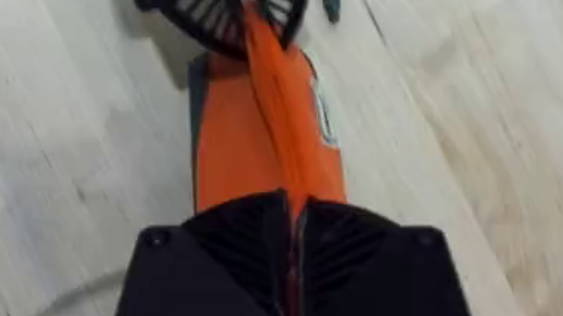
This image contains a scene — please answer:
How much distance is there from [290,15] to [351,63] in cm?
10.9

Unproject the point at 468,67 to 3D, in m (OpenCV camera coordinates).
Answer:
(0.124, -0.060, 0.362)

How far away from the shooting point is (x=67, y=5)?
0.33 metres

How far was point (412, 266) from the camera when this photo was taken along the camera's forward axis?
0.468ft

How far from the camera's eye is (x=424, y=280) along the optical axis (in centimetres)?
13.7

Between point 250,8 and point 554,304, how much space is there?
0.27 metres

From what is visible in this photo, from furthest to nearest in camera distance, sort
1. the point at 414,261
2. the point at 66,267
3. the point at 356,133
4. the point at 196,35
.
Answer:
the point at 356,133 > the point at 66,267 > the point at 196,35 > the point at 414,261

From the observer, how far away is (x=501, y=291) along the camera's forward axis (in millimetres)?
350

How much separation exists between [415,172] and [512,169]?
0.221 feet

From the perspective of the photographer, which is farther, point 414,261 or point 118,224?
point 118,224

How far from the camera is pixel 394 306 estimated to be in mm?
131

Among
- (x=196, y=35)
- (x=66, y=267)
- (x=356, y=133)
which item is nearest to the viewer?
(x=196, y=35)

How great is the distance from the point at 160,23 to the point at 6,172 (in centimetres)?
12.6

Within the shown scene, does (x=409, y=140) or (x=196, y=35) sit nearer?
(x=196, y=35)

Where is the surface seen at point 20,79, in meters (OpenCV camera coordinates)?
(-0.154, -0.046, 0.323)

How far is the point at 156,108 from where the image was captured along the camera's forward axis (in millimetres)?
332

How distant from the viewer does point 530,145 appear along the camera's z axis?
0.36m

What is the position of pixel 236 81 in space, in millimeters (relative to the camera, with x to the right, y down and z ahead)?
(-22, -38, 268)

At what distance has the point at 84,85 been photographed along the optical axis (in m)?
0.33

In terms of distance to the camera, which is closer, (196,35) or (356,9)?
(196,35)

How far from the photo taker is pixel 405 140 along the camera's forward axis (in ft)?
1.15

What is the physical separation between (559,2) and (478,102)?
0.10 m

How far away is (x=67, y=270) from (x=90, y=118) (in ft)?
0.29
